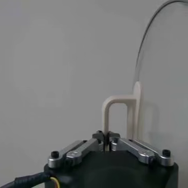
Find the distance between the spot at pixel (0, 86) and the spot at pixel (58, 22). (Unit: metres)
~0.31 metres
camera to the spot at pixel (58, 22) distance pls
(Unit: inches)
~21 inches
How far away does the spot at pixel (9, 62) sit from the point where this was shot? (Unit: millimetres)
~588 millimetres
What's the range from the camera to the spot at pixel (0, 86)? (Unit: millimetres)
~609 millimetres
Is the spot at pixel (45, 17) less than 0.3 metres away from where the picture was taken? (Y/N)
N
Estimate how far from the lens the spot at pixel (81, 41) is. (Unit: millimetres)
~541 millimetres
